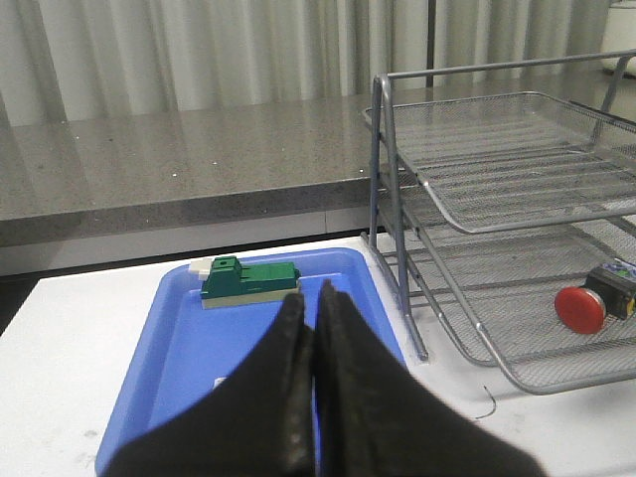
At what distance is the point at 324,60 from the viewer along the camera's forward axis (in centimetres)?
129.3

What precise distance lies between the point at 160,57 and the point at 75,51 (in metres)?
0.193

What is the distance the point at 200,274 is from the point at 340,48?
863 millimetres

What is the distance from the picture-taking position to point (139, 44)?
1.202 metres

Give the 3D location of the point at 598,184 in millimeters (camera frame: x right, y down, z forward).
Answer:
(275, -32, 483)

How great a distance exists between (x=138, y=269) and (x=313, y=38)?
79.7 centimetres

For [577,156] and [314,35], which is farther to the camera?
[314,35]

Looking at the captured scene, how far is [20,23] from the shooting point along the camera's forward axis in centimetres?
112.9

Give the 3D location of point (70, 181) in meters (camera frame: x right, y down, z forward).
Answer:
(-0.403, -0.057, 0.795)

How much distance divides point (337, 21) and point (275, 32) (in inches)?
6.33

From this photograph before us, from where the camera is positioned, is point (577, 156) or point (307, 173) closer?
point (577, 156)

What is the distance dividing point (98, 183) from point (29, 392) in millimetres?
367

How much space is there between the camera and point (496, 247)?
0.653 m

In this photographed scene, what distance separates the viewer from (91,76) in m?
1.212

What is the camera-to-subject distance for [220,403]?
0.234ft

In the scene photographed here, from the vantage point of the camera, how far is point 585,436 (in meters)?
0.398

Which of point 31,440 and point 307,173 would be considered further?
point 307,173

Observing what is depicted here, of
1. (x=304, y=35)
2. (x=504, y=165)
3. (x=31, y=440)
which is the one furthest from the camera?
(x=304, y=35)

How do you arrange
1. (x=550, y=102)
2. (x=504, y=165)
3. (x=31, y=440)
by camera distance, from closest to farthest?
(x=31, y=440) < (x=504, y=165) < (x=550, y=102)

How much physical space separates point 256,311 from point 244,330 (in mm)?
35

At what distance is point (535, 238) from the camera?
669 millimetres

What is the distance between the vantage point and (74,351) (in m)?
0.547

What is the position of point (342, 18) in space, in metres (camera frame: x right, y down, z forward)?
(0.059, -0.494, 1.221)
